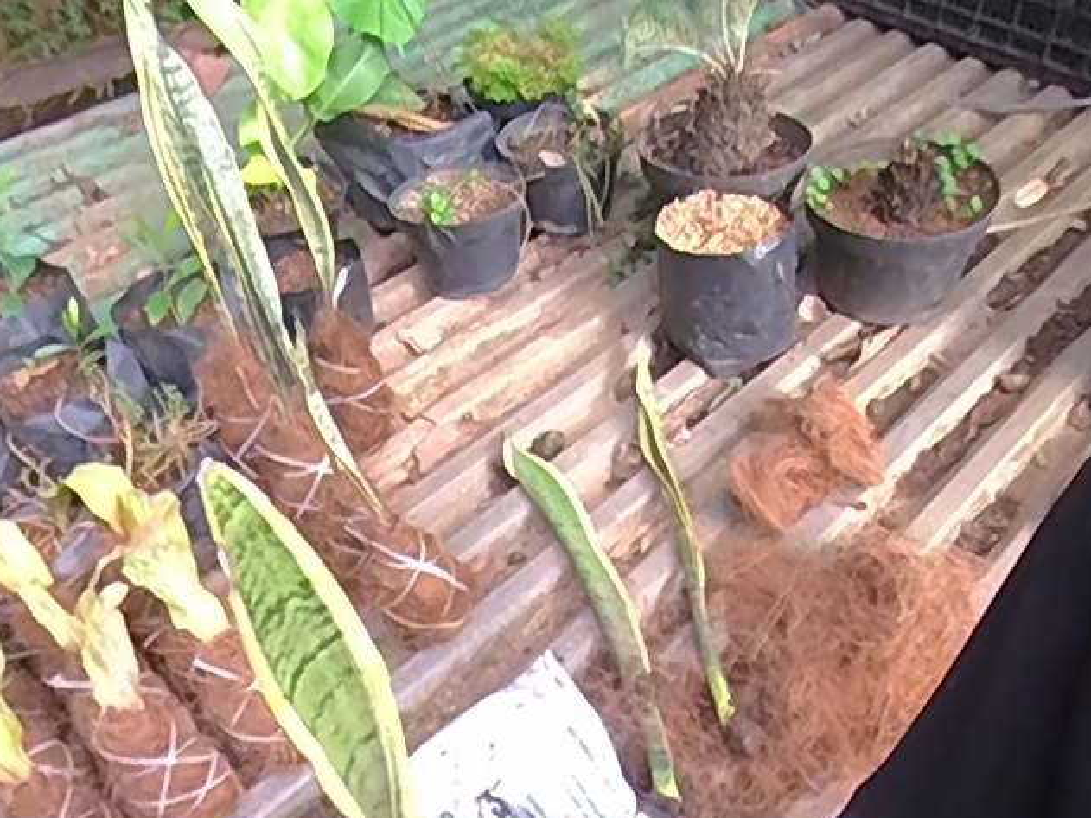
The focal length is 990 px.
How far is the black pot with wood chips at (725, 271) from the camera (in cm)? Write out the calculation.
Endpoints: (718, 190), (718, 377)
True size ≈ 21.7 cm
Apparent size = 377 - 190 = 187 px
Depth = focal length × true size / apparent size = 990 × 21.7 / 187 = 114.9 cm
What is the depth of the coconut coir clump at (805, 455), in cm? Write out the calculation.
Endpoints: (729, 492), (871, 419)
True size ≈ 15.8 cm
Apparent size = √((871 - 729)² + (492 - 419)²) = 160 px
Depth = focal length × true size / apparent size = 990 × 15.8 / 160 = 97.8 cm
